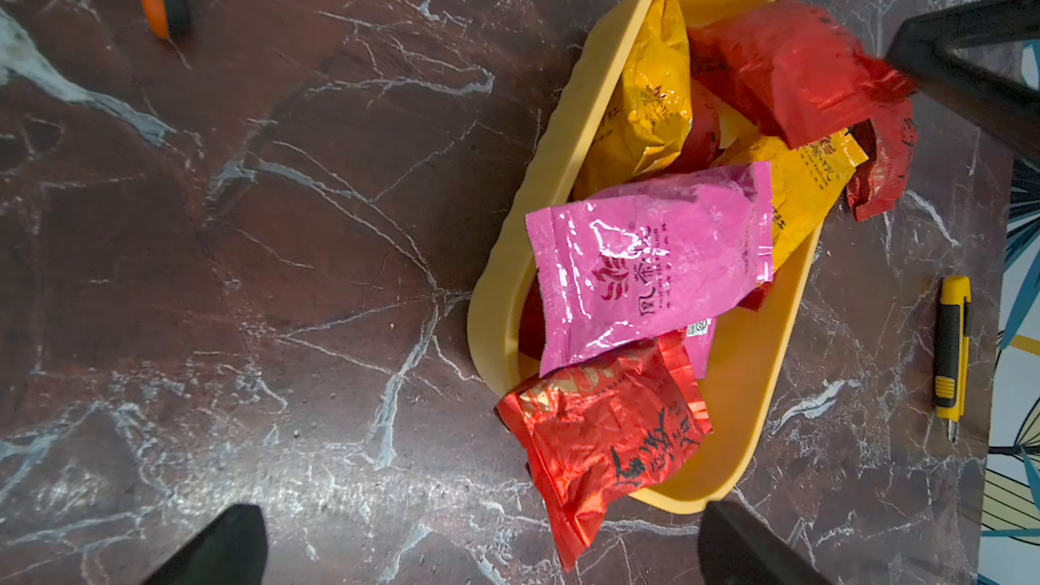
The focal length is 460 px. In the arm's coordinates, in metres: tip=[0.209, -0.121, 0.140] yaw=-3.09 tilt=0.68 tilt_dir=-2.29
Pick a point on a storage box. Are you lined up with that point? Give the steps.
Storage box: at (745, 363)
Where the gripper would land if it went straight down: (341, 381)
Gap right in the image ≈ 0.205 m
Gap up in the image ≈ -0.004 m
Image right, in the arm's axes = (cos(yaw), sin(yaw)) = (cos(-3.09), sin(-3.09)) = (-0.999, -0.052)
Image up, in the arm's axes = (-sin(yaw), cos(yaw)) = (0.052, -0.999)
Move = gap right * image right + gap up * image up = 0.205 * (-0.999, -0.052) + (-0.004) * (0.052, -0.999) = (-0.205, -0.007) m
New position = tip + move = (0.209, -0.121) + (-0.205, -0.007) = (0.004, -0.128) m
Length of the move = sqrt((-0.205)^2 + (-0.007)^2) = 0.205 m
Lined up (within 0.02 m)? 0.205 >= 0.02, so no
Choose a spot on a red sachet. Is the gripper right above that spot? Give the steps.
Red sachet: at (600, 442)
Where the gripper would land if it went straight down: (341, 381)
Gap right in the image ≈ 0.065 m
Gap up in the image ≈ -0.007 m
Image right, in the arm's axes = (cos(yaw), sin(yaw)) = (cos(-3.09), sin(-3.09)) = (-0.999, -0.052)
Image up, in the arm's axes = (-sin(yaw), cos(yaw)) = (0.052, -0.999)
Move = gap right * image right + gap up * image up = 0.065 * (-0.999, -0.052) + (-0.007) * (0.052, -0.999) = (-0.065, 0.004) m
New position = tip + move = (0.209, -0.121) + (-0.065, 0.004) = (0.144, -0.117) m
Length of the move = sqrt((-0.065)^2 + 0.004^2) = 0.065 m
Lined up (within 0.02 m)? 0.065 >= 0.02, so no
